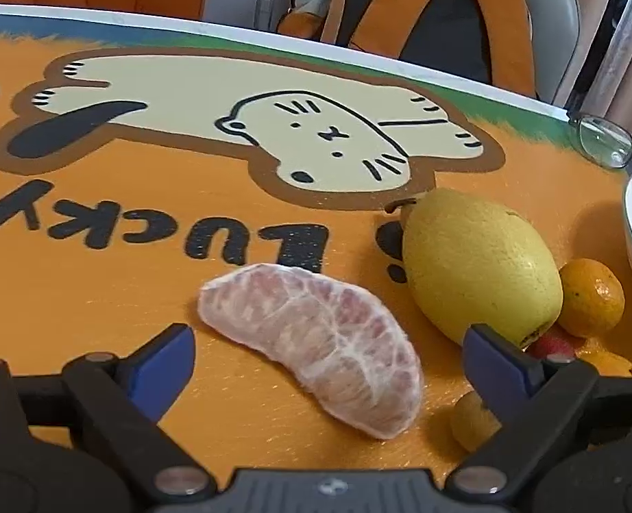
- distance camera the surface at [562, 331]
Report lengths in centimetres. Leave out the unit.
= 23.3
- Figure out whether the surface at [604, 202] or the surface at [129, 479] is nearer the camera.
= surface at [129, 479]
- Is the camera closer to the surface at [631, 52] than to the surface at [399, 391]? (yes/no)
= no
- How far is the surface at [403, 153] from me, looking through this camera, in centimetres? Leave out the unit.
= 32.2
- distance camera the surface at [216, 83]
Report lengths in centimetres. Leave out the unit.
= 34.4
